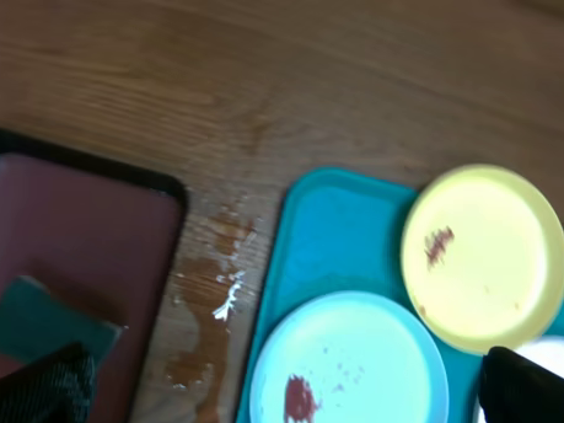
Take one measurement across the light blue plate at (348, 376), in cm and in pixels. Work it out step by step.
True span ≈ 17.9 cm
Opposite edges: (254, 366), (444, 366)
Span in pixels = 444 - 254 = 190 px
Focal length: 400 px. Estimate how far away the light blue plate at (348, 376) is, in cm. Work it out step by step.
Depth = focal length * true span / span in pixels = 400 * 17.9 / 190 = 37.7 cm
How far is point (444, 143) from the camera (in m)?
0.444
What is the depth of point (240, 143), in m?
0.397
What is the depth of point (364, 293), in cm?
37.5
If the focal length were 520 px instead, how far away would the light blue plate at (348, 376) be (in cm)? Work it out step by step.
Depth = focal length * true span / span in pixels = 520 * 17.9 / 190 = 49.0 cm
